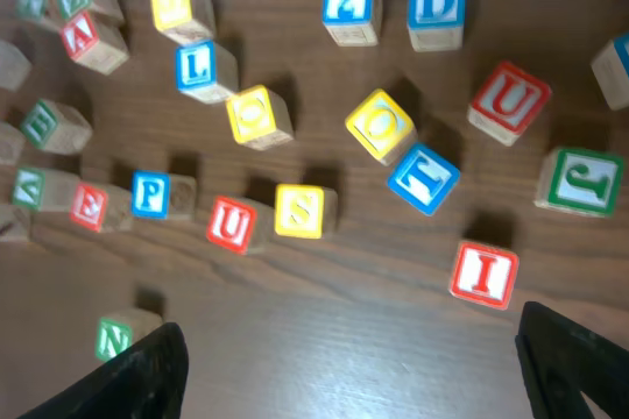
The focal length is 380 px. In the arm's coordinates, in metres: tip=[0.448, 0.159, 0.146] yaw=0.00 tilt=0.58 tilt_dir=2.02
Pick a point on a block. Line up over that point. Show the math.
Block: at (513, 97)
Where the gripper would land: (406, 282)
Error right in the image ≈ 0.061 m
Error up in the image ≈ 0.102 m
Image right, in the arm's axes = (cos(yaw), sin(yaw)) = (cos(0.00), sin(0.00)) = (1.000, 0.000)
Image up, in the arm's axes = (-sin(yaw), cos(yaw)) = (0.000, 1.000)
Move = error right · image right + error up · image up = 0.061 · (1.000, 0.000) + 0.102 · (0.000, 1.000) = (0.061, 0.102) m
New position = tip + move = (0.448, 0.159) + (0.061, 0.102) = (0.509, 0.261) m
Length of the move = √(0.061² + 0.102²) = 0.119 m
Lined up already (within 0.02 m)? 0.119 ≥ 0.02, so no
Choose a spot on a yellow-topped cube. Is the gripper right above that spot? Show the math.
Yellow-topped cube: at (379, 122)
Where the gripper would land: (406, 282)
Error right in the image ≈ -0.011 m
Error up in the image ≈ 0.094 m
Image right, in the arm's axes = (cos(yaw), sin(yaw)) = (cos(0.00), sin(0.00)) = (1.000, 0.000)
Image up, in the arm's axes = (-sin(yaw), cos(yaw)) = (0.000, 1.000)
Move = error right · image right + error up · image up = -0.011 · (1.000, 0.000) + 0.094 · (0.000, 1.000) = (-0.011, 0.094) m
New position = tip + move = (0.448, 0.159) + (-0.011, 0.094) = (0.437, 0.253) m
Length of the move = √((-0.011)² + 0.094²) = 0.095 m
Lined up (within 0.02 m)? 0.095 ≥ 0.02, so no
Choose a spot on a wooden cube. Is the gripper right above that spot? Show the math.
Wooden cube: at (55, 127)
Where the gripper would land: (406, 282)
Error right in the image ≈ -0.262 m
Error up in the image ≈ 0.112 m
Image right, in the arm's axes = (cos(yaw), sin(yaw)) = (cos(0.00), sin(0.00)) = (1.000, 0.000)
Image up, in the arm's axes = (-sin(yaw), cos(yaw)) = (0.000, 1.000)
Move = error right · image right + error up · image up = -0.262 · (1.000, 0.000) + 0.112 · (0.000, 1.000) = (-0.262, 0.112) m
New position = tip + move = (0.448, 0.159) + (-0.262, 0.112) = (0.186, 0.271) m
Length of the move = √((-0.262)² + 0.112²) = 0.285 m
Lined up (within 0.02 m)? 0.285 ≥ 0.02, so no
